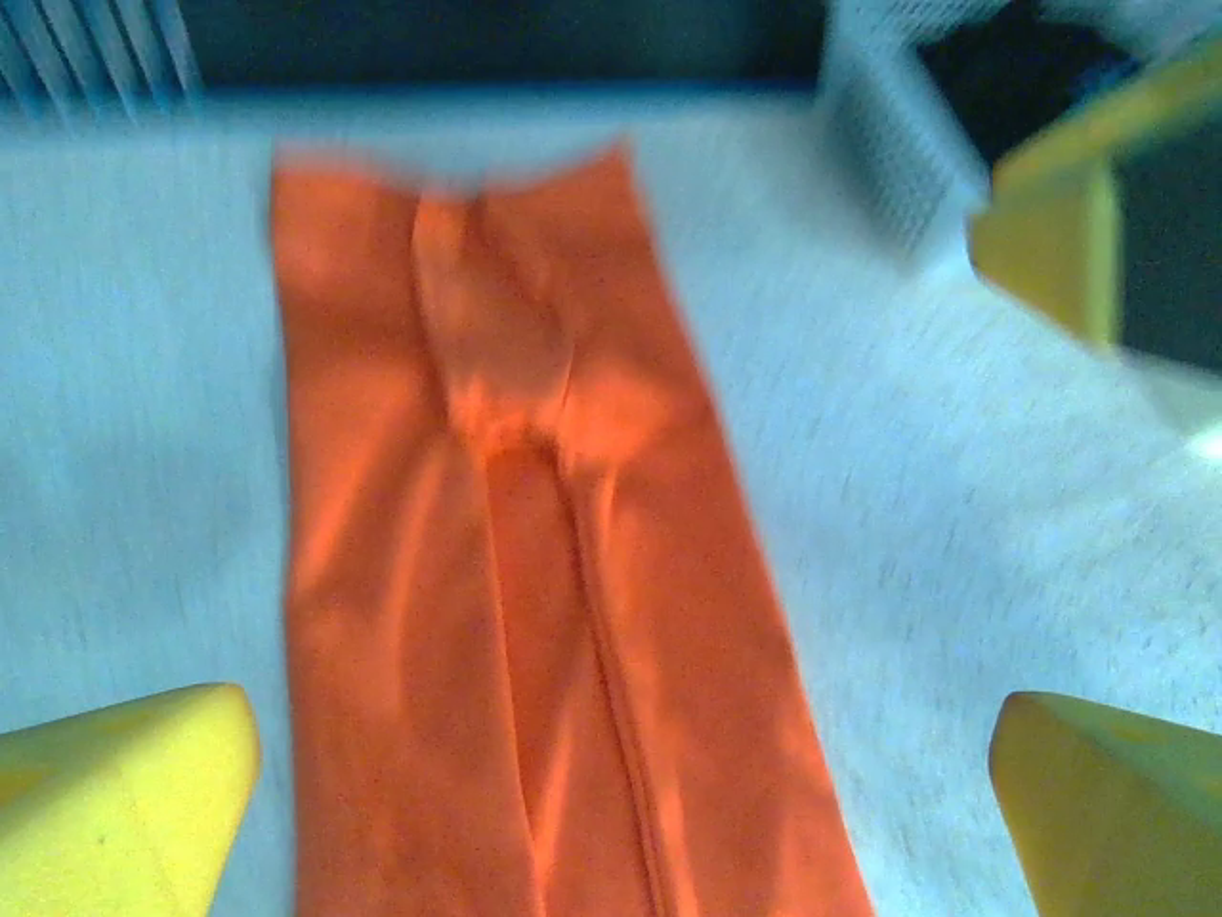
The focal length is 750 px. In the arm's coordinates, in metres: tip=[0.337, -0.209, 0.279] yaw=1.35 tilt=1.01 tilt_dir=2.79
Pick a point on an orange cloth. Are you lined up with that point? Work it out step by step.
Orange cloth: pixel (554, 721)
Going straight down, the gripper lands at: (497, 840)
Gap right in the image ≈ 0.022 m
Gap up in the image ≈ 0.050 m
Image right, in the arm's axes = (cos(yaw), sin(yaw)) = (cos(1.35), sin(1.35)) = (0.219, 0.976)
Image up, in the arm's axes = (-sin(yaw), cos(yaw)) = (-0.976, 0.219)
Move = gap right × image right + gap up × image up = 0.022 × (0.219, 0.976) + 0.050 × (-0.976, 0.219) = (-0.044, 0.032) m
Goal = tip + move = (0.337, -0.209) + (-0.044, 0.032) = (0.293, -0.177) m
Distance to move = √((-0.044)² + 0.032²) = 0.054 m
Lined up (within 0.02 m)? 0.054 ≥ 0.02, so no
